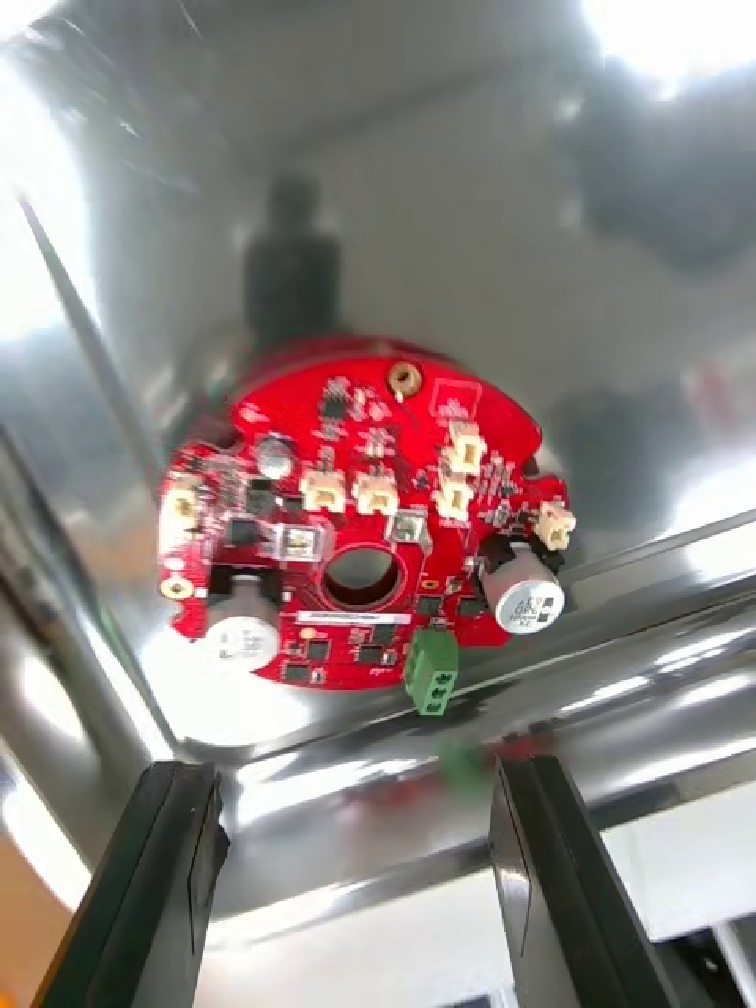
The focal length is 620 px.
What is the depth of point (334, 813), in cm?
16.3
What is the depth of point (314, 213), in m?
0.125
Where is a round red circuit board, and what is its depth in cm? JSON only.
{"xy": [345, 432], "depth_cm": 12.5}
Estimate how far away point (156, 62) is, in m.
0.113
